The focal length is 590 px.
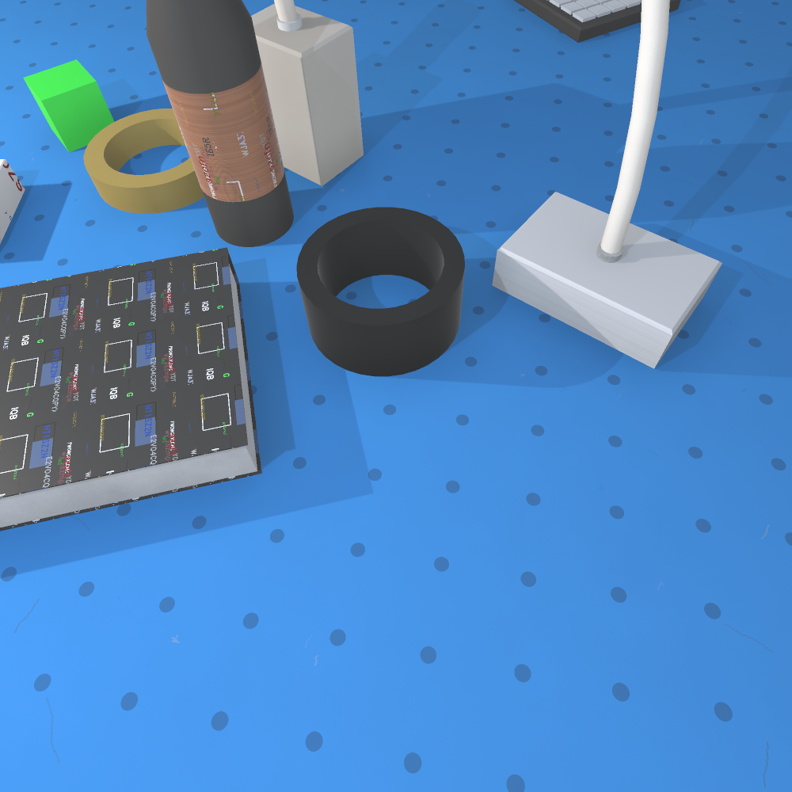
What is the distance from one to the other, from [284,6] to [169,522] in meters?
0.34

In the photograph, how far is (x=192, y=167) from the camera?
1.488ft

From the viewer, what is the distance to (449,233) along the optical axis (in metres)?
0.37

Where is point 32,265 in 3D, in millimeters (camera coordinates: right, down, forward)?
(-266, -95, 433)

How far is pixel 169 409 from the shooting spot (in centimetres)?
31.8

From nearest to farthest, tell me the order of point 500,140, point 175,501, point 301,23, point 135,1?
point 175,501, point 301,23, point 500,140, point 135,1

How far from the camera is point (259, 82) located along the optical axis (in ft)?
1.18

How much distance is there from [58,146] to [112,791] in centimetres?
49.9

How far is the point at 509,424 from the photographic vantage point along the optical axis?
345 mm

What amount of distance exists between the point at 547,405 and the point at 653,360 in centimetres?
7.1

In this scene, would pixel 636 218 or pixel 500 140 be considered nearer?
pixel 636 218

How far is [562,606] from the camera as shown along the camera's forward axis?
0.940ft

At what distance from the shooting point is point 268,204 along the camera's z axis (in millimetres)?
414

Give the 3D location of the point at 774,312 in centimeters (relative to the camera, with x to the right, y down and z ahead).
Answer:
(24.7, -5.4, 38.6)

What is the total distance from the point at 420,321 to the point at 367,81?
345mm

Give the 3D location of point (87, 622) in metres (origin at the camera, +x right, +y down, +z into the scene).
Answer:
(-0.151, 0.111, 0.289)

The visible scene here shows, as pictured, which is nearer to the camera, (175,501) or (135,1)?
(175,501)

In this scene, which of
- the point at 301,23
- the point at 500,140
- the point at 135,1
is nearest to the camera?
the point at 301,23

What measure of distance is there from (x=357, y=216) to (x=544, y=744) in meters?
0.31

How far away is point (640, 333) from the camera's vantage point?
0.35 metres

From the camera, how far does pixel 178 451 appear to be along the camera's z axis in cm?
30.3

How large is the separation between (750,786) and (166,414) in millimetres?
316

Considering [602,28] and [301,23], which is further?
[602,28]
